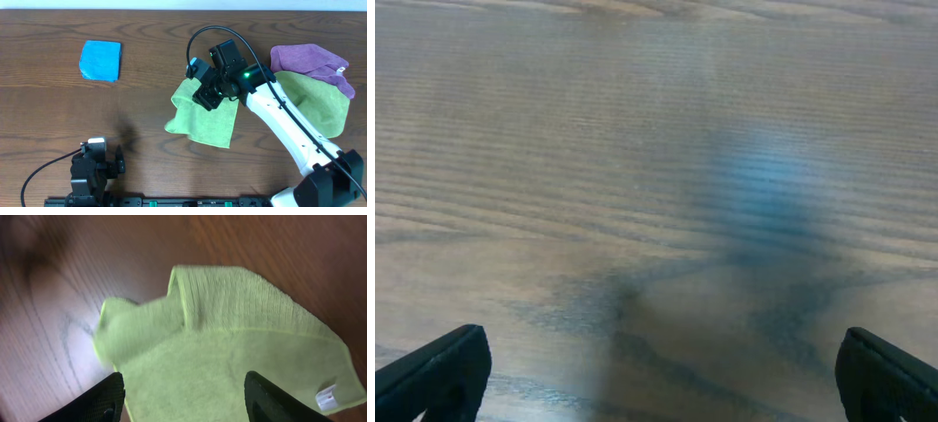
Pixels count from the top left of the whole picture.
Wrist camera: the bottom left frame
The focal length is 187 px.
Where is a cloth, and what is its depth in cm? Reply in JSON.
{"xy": [230, 341], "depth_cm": 25.5}
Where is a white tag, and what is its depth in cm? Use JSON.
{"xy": [325, 399], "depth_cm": 24.4}
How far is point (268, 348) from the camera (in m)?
0.252
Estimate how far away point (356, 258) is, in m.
0.246
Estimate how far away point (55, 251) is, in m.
0.276
